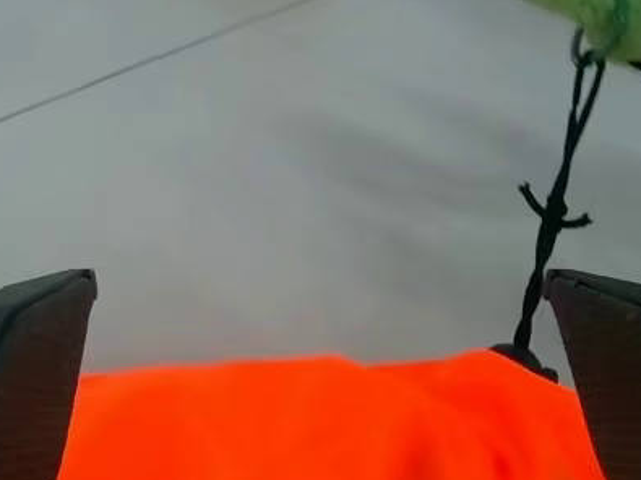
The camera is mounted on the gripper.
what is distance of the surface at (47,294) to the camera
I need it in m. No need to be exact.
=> Depth: 0.08 metres.
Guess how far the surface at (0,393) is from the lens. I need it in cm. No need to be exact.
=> Approximately 6 centimetres.
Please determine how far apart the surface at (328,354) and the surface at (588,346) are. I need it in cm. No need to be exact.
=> It's about 14 centimetres.
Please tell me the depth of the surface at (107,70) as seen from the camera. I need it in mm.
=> It's about 347 millimetres away.
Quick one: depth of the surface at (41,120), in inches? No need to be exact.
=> Its depth is about 12 inches.
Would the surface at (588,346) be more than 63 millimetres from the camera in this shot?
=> Yep
